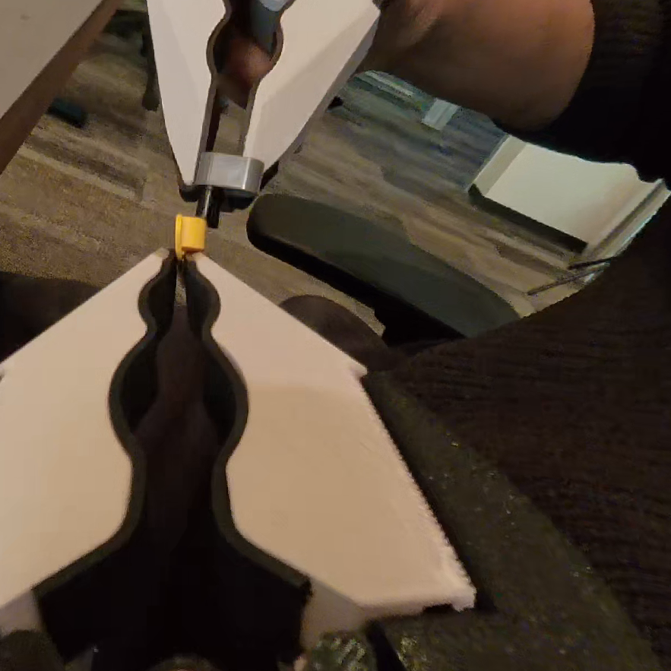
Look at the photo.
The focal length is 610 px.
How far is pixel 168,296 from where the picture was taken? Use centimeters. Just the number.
11.9
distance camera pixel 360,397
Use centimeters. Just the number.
9.5
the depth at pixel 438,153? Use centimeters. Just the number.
362.6
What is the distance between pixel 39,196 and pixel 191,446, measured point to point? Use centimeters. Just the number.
138.0
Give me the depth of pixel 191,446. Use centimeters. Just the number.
20.6
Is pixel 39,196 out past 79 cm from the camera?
Yes.
